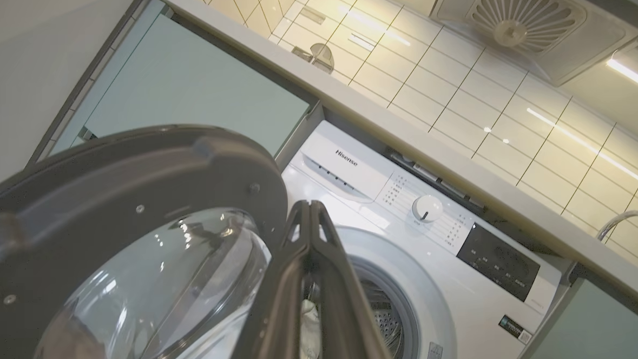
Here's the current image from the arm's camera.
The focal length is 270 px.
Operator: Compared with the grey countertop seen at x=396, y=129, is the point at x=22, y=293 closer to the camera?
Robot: yes
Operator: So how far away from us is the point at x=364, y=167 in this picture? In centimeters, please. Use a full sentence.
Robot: The camera's distance to the point at x=364, y=167 comes out to 55.5cm.
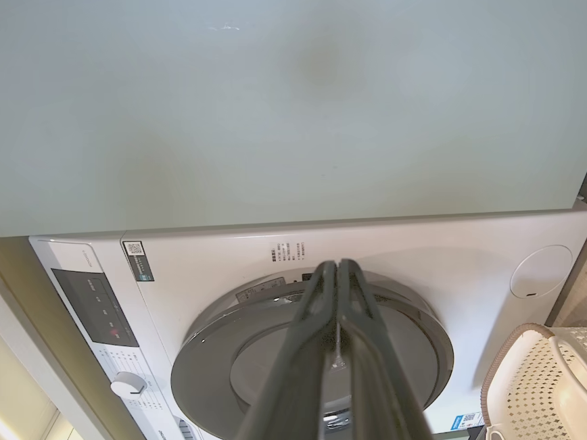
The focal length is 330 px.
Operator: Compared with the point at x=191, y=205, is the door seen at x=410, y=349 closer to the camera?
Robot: no
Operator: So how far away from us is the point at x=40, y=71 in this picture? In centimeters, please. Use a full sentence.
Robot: The camera's distance to the point at x=40, y=71 comes out to 34.3cm.
